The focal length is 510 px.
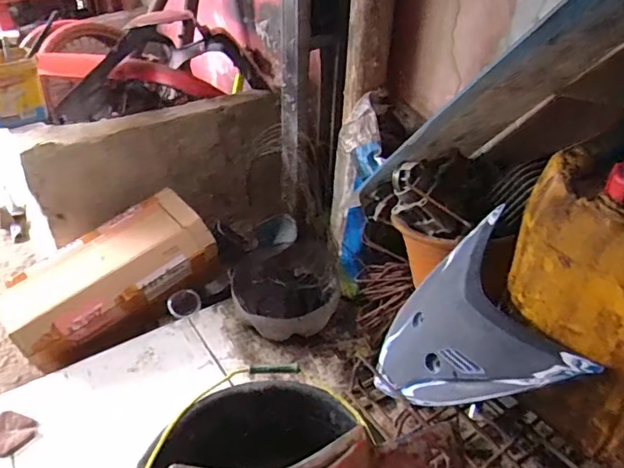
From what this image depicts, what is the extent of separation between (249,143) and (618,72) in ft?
2.98

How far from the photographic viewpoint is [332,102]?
4.271 feet

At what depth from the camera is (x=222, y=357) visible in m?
1.13

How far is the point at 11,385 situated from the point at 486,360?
107.5 cm

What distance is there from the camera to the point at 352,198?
3.766ft

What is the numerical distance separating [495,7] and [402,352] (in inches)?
23.88

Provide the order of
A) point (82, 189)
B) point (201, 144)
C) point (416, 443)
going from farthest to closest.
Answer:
point (201, 144)
point (82, 189)
point (416, 443)

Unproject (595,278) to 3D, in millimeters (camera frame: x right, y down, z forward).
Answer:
(326, 51, 596)

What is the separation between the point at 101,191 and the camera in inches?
50.56

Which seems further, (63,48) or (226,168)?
(63,48)

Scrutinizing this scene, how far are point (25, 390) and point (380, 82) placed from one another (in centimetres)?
98.1

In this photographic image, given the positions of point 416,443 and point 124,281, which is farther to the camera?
point 124,281

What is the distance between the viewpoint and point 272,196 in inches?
53.76

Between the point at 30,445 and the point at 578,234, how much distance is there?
997 mm

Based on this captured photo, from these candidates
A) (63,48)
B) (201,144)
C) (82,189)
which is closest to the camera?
(82,189)

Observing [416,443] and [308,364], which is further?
[308,364]

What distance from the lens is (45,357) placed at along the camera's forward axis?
1.09m

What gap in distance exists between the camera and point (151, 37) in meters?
1.58

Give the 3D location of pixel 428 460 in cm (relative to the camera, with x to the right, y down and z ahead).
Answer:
(12.2, 23.8, 54.7)

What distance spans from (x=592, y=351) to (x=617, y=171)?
22.8 centimetres

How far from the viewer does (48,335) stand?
1.08m

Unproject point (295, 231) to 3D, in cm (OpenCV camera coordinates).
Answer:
(-4.4, -0.7, 133.1)

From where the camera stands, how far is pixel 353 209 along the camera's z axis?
1160 millimetres
